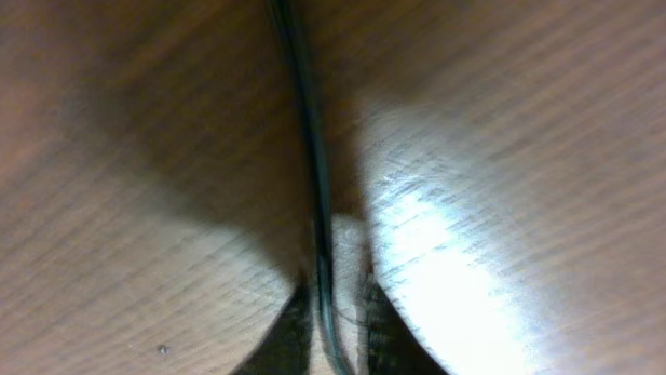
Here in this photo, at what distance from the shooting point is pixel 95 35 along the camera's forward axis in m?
0.061

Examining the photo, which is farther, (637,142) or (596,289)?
(596,289)

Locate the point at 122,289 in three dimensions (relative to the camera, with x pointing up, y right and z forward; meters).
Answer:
(-0.027, -0.057, 0.093)

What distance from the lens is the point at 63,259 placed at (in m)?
0.087

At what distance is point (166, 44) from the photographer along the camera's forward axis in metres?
0.062

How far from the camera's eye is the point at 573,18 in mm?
63

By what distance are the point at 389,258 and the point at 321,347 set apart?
4.0 centimetres

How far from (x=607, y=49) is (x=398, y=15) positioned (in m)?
0.040

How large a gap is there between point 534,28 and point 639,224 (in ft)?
0.200

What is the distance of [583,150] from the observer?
0.077 m

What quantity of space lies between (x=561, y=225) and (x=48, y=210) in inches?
4.86

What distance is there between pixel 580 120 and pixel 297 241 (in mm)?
67

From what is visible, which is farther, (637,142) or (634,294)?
(634,294)

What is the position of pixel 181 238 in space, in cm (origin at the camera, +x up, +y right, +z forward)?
(-1.2, -3.7, 8.5)

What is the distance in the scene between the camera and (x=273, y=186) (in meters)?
0.078

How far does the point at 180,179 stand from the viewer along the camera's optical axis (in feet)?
0.250

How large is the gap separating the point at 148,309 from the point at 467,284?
90mm

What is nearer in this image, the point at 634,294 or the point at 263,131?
the point at 263,131

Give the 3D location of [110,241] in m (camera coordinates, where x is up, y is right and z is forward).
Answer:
(-0.013, -0.055, 0.085)

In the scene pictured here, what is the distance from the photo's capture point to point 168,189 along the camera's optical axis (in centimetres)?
7.8

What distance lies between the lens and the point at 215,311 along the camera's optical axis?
9.9cm
